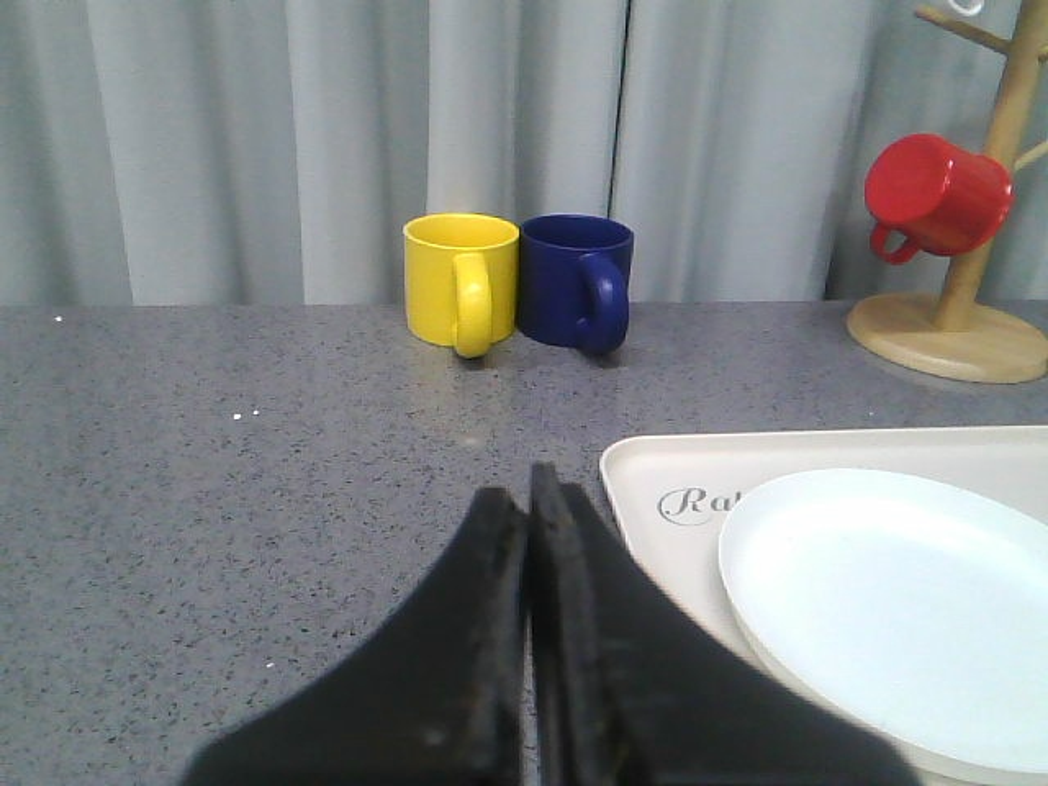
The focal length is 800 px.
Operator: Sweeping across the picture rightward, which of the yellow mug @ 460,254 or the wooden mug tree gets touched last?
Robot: The wooden mug tree
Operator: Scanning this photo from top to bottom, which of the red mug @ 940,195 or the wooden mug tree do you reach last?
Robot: The wooden mug tree
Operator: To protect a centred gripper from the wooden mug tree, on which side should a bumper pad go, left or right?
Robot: Right
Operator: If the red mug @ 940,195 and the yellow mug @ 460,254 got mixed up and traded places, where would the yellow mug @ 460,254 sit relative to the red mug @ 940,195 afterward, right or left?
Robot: Right
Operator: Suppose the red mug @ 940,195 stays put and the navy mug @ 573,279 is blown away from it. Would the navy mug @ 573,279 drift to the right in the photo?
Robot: No
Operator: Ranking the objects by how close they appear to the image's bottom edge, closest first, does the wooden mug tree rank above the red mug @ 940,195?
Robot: Yes
